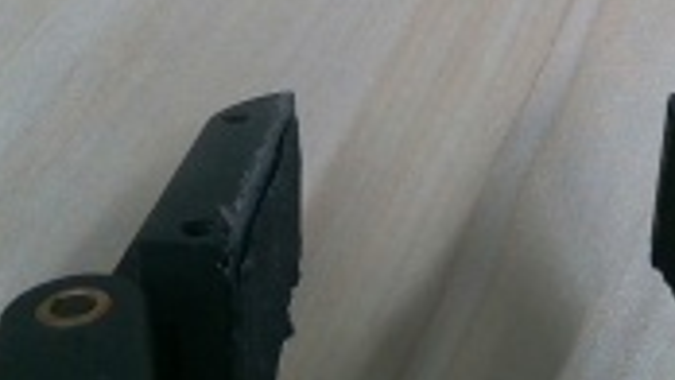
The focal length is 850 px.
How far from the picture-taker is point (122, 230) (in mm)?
122

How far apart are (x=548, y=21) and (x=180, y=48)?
0.06 meters

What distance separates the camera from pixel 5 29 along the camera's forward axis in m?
0.13

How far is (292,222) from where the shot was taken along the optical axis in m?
0.10

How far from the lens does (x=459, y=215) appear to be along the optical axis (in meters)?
0.12

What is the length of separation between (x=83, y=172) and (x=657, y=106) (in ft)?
0.29

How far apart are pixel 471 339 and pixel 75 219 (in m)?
0.06

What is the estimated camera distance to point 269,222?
0.283 ft

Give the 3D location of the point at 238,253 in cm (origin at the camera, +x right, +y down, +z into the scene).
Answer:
(-0.8, 0.5, 7.4)

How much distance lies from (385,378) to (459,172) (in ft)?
0.10

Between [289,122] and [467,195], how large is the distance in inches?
1.59

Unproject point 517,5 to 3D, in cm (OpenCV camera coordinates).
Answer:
(2.9, -3.0, 13.2)

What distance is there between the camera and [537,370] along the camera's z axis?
122 mm

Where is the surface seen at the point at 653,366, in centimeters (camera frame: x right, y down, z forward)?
(4.6, 2.6, 12.3)

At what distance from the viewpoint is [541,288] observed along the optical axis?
12.4 cm

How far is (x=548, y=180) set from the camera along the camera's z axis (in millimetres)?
127

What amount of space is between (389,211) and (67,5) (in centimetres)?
5.7

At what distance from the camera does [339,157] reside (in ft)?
0.41
